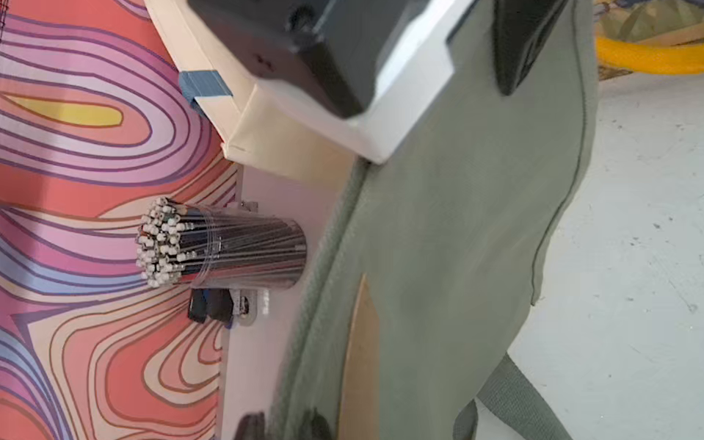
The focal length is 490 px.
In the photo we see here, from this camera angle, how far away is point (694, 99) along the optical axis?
39.5 centimetres

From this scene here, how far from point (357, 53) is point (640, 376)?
0.403 m

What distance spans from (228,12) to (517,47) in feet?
0.349

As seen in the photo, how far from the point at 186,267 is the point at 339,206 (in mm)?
404

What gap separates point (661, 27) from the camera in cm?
36.7

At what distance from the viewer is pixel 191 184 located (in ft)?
2.209

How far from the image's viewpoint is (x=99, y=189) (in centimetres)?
57.2

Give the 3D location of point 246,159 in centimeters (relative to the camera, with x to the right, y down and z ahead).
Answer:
(-7.7, -4.1, 34.4)

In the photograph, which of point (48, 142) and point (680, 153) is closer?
point (680, 153)

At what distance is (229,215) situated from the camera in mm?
534

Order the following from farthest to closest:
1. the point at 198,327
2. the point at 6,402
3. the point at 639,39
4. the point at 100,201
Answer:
the point at 198,327, the point at 100,201, the point at 6,402, the point at 639,39

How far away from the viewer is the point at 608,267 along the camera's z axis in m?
0.420

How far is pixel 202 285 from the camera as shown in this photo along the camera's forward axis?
515 mm

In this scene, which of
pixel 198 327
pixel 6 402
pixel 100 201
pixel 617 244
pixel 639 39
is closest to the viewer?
pixel 639 39

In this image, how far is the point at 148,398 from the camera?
0.624m

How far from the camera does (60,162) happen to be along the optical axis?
1.753 ft

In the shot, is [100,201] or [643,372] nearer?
[643,372]

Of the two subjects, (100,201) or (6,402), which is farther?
(100,201)

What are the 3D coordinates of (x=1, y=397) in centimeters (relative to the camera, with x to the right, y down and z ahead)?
(-37.3, 17.7, 49.4)

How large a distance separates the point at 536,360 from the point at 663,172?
0.166 metres

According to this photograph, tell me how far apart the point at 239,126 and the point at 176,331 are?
41.4 centimetres

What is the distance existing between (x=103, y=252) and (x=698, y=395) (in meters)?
0.575

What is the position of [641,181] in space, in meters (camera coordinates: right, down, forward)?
(0.215, -0.030, 0.411)
